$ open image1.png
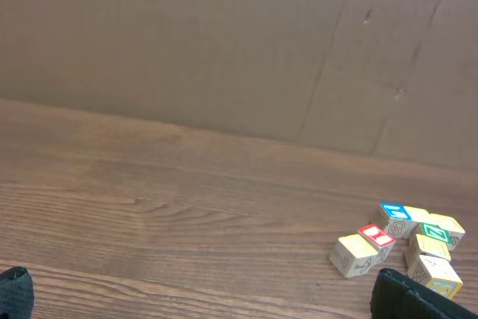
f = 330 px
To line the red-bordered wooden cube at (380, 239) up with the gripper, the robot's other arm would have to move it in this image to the left.
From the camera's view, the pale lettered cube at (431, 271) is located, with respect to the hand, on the right.
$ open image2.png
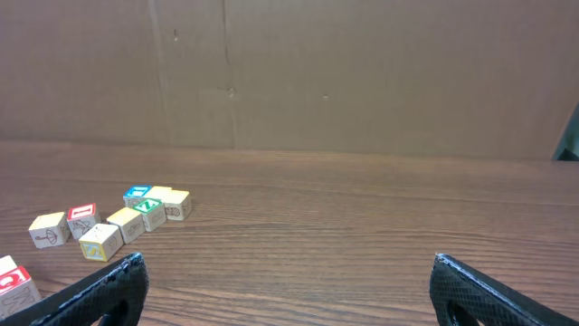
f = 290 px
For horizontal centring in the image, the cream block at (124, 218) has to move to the right.
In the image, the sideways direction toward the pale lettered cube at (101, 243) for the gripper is left.
